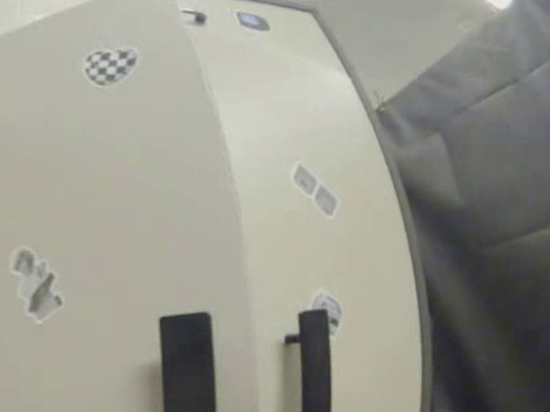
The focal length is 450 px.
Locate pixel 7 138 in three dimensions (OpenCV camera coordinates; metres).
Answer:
(-0.230, -0.077, 0.338)

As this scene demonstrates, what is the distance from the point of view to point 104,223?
0.306m

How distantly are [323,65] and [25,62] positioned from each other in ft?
1.352

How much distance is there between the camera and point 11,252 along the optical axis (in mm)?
299

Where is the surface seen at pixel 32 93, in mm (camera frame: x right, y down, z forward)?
(-211, -128, 354)

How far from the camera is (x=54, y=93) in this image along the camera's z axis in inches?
13.87

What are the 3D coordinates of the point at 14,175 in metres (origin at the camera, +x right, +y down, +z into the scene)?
(-0.215, -0.035, 0.324)

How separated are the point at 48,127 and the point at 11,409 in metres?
0.273

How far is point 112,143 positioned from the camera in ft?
1.079

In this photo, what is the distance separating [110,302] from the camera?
28.6cm

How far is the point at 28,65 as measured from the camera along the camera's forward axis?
36.8 cm

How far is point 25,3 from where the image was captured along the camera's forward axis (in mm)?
483

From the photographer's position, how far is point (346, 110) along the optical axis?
602mm

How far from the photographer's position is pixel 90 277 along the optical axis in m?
0.292

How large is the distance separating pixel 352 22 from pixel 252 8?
7.702 ft

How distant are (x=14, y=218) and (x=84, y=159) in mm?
82
